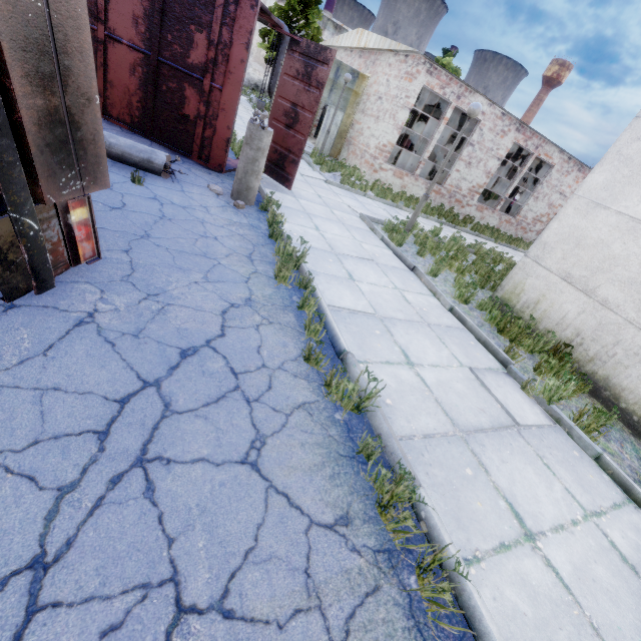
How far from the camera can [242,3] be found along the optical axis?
19.0ft

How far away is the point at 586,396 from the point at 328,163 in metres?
11.6

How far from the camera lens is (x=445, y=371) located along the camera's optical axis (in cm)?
425

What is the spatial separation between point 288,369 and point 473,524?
203cm

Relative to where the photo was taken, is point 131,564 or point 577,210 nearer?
point 131,564

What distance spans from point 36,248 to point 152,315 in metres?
1.01

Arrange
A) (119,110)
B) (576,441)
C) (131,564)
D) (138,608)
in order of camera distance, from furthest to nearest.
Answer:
(119,110) → (576,441) → (131,564) → (138,608)

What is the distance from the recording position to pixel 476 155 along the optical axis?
15.9m

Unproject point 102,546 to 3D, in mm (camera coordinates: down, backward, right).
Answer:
(1153, -1637, -1112)

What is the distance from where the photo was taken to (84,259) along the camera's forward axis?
3.07 metres

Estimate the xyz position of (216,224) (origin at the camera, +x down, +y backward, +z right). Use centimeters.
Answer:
(-155, -520, -168)

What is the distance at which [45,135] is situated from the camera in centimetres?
224

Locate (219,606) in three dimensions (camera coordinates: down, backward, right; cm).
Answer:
(145, -163, -51)

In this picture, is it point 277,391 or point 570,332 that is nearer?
point 277,391

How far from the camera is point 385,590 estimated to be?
6.46 feet

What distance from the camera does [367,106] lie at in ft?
50.2

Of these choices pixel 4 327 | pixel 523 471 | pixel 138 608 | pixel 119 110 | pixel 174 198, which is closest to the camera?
pixel 138 608

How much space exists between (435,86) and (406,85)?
1.36m

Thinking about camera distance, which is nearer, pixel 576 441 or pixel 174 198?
pixel 576 441

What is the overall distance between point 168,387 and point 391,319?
3.34 metres

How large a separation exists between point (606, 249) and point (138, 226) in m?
7.48

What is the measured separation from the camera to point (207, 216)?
532cm

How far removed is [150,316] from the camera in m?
3.03
